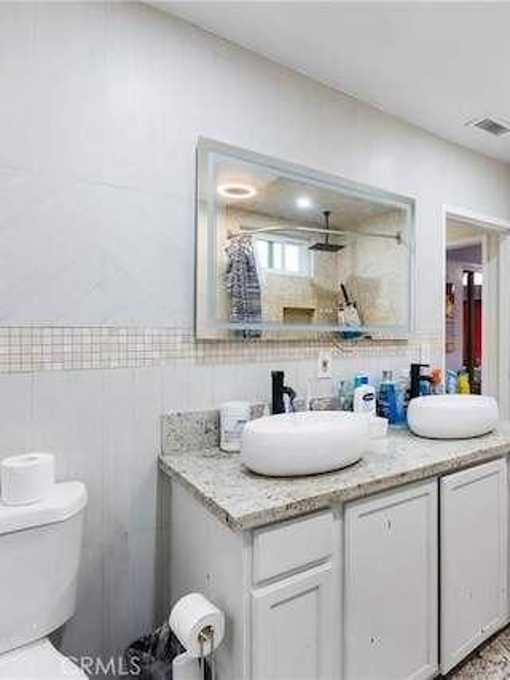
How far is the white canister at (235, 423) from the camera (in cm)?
152.2
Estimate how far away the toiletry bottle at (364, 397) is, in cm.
184.9
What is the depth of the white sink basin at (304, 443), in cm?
125.0
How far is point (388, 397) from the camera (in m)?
1.980
